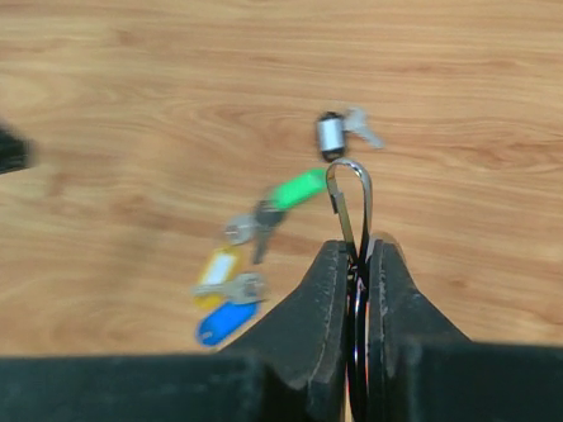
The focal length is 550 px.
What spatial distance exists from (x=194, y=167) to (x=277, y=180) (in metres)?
0.080

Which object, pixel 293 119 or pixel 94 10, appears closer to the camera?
pixel 293 119

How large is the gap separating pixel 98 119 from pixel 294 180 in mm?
229

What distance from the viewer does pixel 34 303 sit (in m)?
0.456

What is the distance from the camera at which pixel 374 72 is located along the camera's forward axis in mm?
455

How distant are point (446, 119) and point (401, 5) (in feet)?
0.475

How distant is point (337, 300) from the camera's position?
0.100 meters

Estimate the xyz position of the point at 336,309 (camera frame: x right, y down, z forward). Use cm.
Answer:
(1.0, 1.7, 9.5)

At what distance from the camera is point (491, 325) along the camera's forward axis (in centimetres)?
32.1

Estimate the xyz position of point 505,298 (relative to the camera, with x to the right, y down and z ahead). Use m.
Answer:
(0.140, 0.055, 0.326)

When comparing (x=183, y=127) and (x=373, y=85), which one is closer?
(x=373, y=85)

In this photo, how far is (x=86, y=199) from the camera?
494 mm

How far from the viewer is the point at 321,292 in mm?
104

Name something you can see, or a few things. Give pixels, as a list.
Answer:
- keyring (349, 193)

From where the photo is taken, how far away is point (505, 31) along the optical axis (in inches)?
16.92

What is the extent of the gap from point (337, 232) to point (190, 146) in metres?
0.167

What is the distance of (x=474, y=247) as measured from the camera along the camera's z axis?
34.9cm

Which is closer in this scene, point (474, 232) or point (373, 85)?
point (474, 232)
